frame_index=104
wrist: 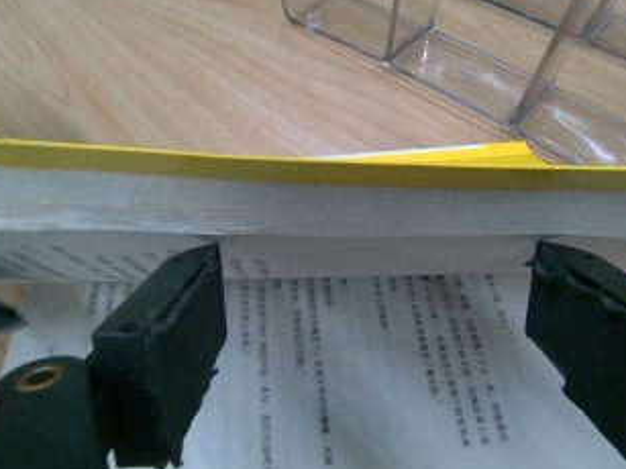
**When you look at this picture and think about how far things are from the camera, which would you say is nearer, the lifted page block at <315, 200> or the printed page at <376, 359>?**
The lifted page block.

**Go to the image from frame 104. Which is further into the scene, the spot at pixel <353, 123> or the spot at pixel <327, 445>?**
The spot at pixel <353, 123>.

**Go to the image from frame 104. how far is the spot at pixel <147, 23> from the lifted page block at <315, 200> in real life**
~26.3 cm.

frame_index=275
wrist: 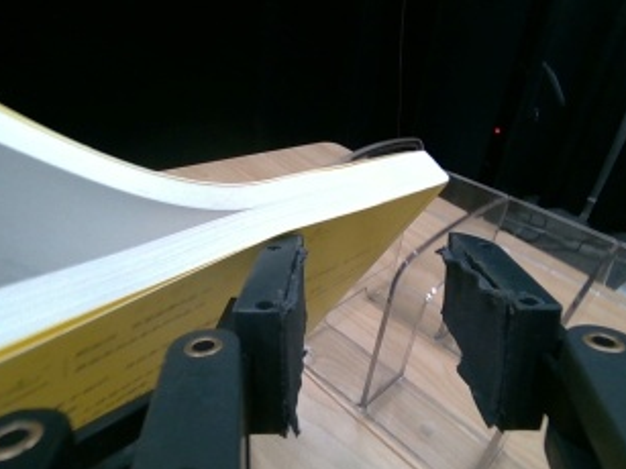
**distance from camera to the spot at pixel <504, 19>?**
~145.1 cm.

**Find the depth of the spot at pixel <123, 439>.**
~6.2 cm.

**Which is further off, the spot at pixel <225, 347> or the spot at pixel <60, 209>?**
The spot at pixel <60, 209>.

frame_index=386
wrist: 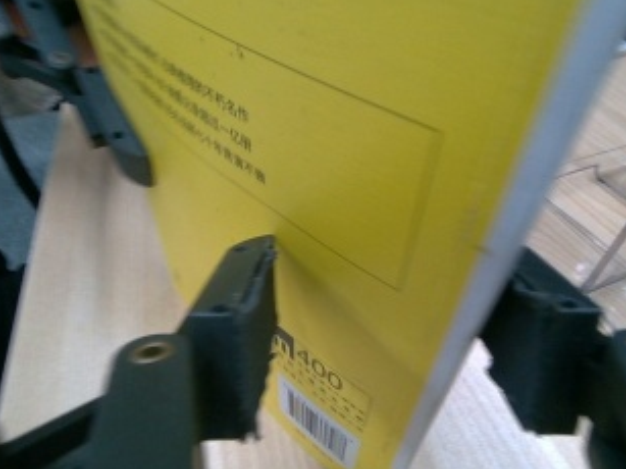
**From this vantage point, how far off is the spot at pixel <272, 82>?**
~7.6 cm.

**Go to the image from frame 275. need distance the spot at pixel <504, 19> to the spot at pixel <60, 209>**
~165.5 cm.

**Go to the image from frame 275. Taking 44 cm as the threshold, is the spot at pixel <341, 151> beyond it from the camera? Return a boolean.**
True

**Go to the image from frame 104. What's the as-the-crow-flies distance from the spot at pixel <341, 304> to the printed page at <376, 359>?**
~2.6 cm.

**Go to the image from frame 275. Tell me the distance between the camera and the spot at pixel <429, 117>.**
~173.9 cm.

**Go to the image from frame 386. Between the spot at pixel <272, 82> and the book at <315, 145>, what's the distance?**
~1.3 cm.

